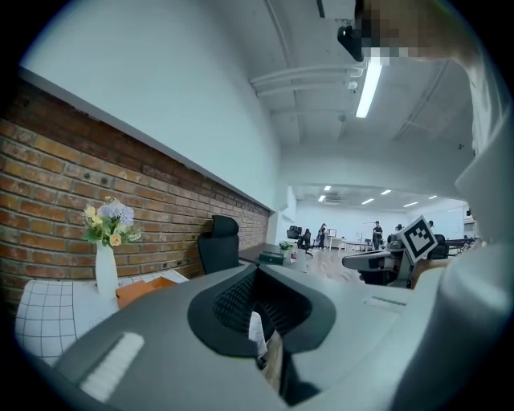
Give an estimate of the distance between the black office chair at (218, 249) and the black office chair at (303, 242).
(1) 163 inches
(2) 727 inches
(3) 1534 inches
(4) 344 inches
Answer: (1)
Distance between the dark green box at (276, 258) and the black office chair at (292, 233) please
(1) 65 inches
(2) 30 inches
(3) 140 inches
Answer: (3)
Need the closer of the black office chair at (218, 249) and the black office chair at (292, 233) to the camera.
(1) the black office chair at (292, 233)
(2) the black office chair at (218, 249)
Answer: (2)
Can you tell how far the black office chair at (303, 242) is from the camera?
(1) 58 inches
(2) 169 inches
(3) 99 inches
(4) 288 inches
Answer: (2)
